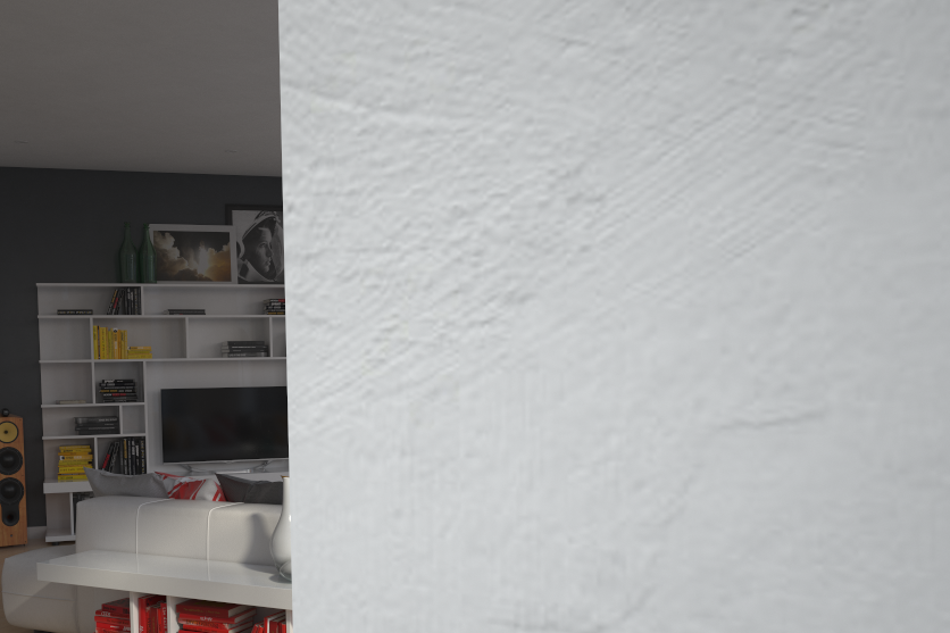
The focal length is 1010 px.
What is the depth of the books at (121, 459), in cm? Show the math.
Edge pixels: (122, 439), (121, 473)
Real size: about 28.1 cm
Size in pixels = sqrt((122 - 121)^2 + (473 - 439)^2) = 34 px
Distance = focal length * real size / size in pixels = 1010 * 28.1 / 34 = 834.7 cm
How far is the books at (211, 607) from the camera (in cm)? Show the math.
Edge pixels: (176, 606), (253, 612)
Real size: about 32.8 cm
Size in pixels = sqrt((253 - 176)^2 + (612 - 606)^2) = 77 px
Distance = focal length * real size / size in pixels = 1010 * 32.8 / 77 = 430.2 cm
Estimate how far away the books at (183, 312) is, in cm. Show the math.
Edge pixels: (165, 311), (205, 311)
Real size: about 33.7 cm
Size in pixels = 205 - 165 = 40 px
Distance = focal length * real size / size in pixels = 1010 * 33.7 / 40 = 850.9 cm
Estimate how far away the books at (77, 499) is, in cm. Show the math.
Edge pixels: (93, 492), (73, 533)
Real size: about 36.7 cm
Size in pixels = sqrt((93 - 73)^2 + (533 - 492)^2) = 46 px
Distance = focal length * real size / size in pixels = 1010 * 36.7 / 46 = 805.8 cm
